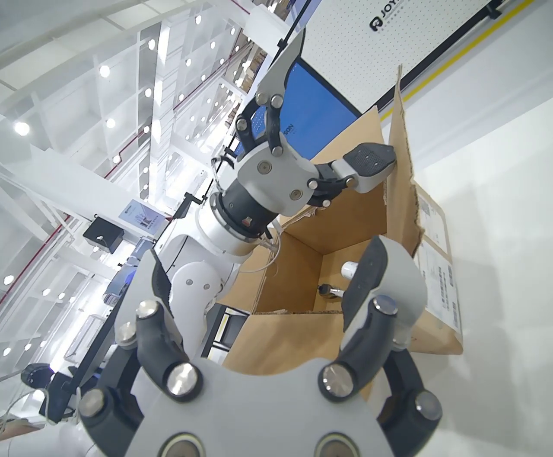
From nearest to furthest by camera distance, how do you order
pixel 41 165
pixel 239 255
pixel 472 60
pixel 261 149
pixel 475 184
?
1. pixel 261 149
2. pixel 239 255
3. pixel 475 184
4. pixel 472 60
5. pixel 41 165

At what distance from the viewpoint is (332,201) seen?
0.42m

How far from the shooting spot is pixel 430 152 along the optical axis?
1.26 m

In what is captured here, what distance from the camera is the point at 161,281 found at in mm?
97

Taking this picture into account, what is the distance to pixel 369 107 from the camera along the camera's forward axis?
209.6 centimetres

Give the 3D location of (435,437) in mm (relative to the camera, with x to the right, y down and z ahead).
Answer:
(197, 248, 221)

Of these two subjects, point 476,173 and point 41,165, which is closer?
point 476,173

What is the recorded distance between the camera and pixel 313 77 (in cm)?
195.8

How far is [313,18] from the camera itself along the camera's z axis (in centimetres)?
164.2

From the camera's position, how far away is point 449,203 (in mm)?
352

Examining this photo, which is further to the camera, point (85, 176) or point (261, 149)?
point (85, 176)

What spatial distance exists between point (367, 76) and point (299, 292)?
2253mm

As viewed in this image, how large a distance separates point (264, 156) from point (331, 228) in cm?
34.2

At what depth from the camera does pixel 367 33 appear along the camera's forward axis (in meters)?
1.61

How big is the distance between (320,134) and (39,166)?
4263 mm

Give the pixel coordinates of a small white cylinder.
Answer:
[350, 268]

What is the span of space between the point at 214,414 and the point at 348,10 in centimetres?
239.6

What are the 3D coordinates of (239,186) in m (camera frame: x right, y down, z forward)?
(-0.031, -0.039, 0.209)
